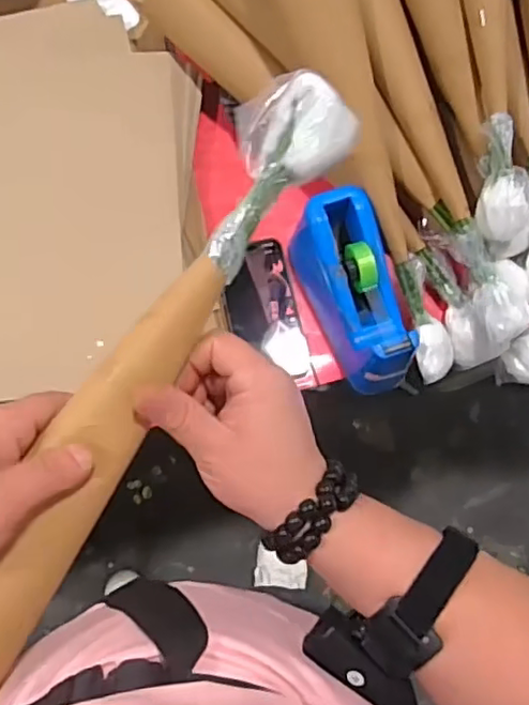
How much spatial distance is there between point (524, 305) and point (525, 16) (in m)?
0.30

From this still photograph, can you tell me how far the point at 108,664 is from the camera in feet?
1.15

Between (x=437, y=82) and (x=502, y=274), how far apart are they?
0.22 m

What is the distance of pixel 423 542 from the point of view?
0.38m

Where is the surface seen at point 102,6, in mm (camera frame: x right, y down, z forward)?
(-204, -432, 796)

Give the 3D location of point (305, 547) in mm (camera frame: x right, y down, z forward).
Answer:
(22, 110, 370)

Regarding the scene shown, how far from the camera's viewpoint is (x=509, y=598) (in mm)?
361

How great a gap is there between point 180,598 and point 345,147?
290 millimetres

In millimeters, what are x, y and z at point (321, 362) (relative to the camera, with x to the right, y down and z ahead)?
(63, 11, 741)

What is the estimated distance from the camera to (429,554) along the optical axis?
37.4 centimetres

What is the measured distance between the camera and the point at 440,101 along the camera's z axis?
2.345 feet

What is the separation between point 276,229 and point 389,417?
2.819 ft

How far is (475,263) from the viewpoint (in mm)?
701

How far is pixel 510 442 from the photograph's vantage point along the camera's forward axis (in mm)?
1540

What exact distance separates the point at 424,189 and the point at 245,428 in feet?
1.51

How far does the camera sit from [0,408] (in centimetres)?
34.2

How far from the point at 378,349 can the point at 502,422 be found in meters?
1.02

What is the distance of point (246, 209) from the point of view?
0.36 meters
